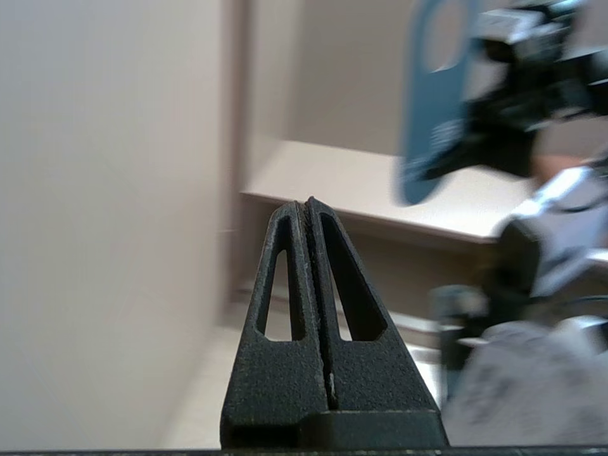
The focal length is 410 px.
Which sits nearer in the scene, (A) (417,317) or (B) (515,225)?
(B) (515,225)

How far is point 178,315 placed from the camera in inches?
32.01

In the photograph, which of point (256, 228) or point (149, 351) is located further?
point (256, 228)

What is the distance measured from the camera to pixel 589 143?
1.34 m

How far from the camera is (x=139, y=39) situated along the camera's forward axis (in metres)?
0.51

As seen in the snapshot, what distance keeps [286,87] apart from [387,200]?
464mm

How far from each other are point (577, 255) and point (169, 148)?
576 millimetres

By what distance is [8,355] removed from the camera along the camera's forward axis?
35.0 centimetres

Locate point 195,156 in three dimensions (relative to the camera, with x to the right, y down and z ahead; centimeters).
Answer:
(-20.7, -13.7, 78.0)

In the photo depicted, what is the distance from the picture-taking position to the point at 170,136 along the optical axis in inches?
25.70

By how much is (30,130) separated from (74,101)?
72 mm

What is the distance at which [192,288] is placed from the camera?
2.879ft

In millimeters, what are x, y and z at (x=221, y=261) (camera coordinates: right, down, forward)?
(-224, 91, 1123)

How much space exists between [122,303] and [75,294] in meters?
0.12

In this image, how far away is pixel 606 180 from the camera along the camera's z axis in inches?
19.23

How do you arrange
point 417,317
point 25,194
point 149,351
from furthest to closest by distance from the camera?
point 417,317, point 149,351, point 25,194

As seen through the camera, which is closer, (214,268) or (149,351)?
(149,351)

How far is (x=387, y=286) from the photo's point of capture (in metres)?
1.39

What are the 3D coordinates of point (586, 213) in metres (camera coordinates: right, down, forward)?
(0.315, -0.017, 0.493)

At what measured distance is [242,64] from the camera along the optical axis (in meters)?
0.93

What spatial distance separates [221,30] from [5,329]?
689mm

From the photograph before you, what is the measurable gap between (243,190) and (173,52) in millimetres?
512

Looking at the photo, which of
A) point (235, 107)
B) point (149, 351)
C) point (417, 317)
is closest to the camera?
point (149, 351)
